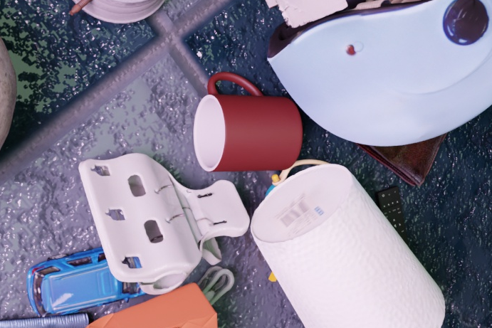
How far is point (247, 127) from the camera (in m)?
0.602
